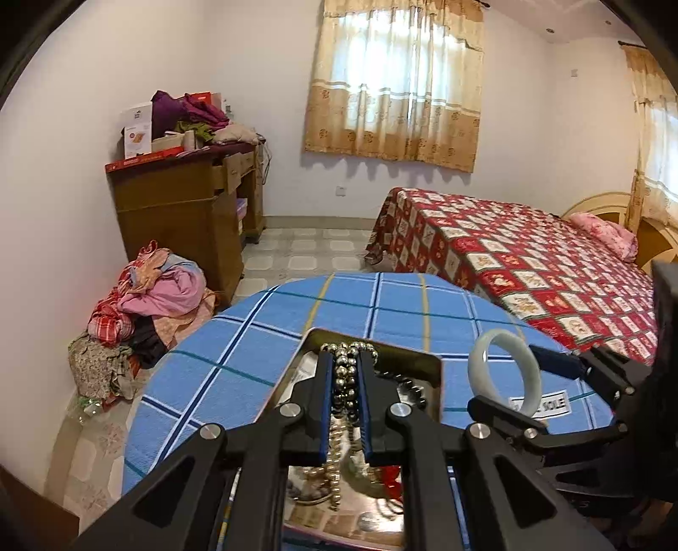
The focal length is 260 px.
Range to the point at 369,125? 1.73 m
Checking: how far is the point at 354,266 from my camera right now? 1.74 m
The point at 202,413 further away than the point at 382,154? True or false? False
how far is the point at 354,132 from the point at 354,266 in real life 1.07 m
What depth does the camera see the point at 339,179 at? 2.04 m
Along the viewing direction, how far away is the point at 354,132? 1.76 m
